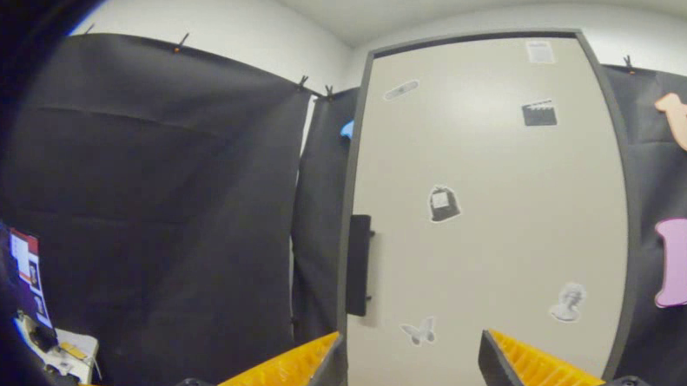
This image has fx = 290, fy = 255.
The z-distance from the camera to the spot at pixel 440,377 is 10 inches.
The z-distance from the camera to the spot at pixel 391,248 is 13 inches.
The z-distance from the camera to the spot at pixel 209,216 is 40 inches.
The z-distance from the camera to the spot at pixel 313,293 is 44 inches.
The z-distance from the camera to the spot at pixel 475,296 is 10 inches.
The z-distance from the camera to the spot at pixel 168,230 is 38 inches.
